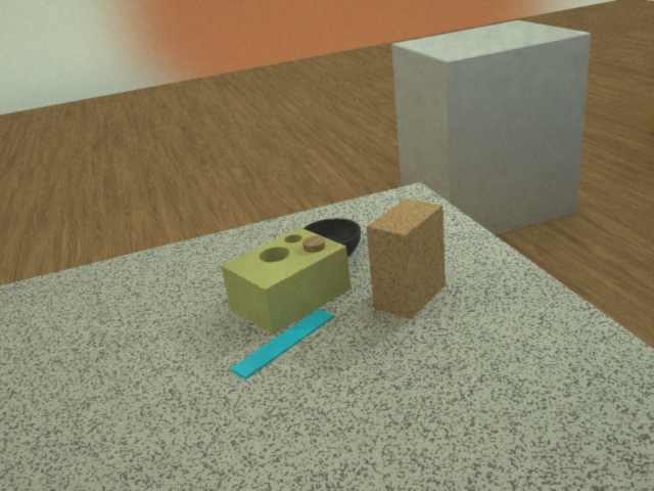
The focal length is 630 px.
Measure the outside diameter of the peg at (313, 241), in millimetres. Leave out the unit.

25

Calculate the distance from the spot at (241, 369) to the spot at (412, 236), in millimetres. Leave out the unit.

212

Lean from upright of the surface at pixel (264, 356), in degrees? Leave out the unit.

89

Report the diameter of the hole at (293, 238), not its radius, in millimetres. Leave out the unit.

21

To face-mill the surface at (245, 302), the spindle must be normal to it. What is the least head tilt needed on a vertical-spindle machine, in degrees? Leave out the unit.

90

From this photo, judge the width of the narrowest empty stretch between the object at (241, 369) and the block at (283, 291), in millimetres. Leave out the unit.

5

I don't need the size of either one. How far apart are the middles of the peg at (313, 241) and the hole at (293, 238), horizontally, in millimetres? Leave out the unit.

37

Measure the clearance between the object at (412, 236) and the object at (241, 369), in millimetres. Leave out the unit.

44

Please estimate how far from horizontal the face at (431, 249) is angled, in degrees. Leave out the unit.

90

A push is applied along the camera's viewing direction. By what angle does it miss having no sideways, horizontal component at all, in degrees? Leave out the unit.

63

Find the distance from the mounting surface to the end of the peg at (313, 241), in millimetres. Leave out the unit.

8

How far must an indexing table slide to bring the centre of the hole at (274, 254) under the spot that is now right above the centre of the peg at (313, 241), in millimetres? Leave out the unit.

45

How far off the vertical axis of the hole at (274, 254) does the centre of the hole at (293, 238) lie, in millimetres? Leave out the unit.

39

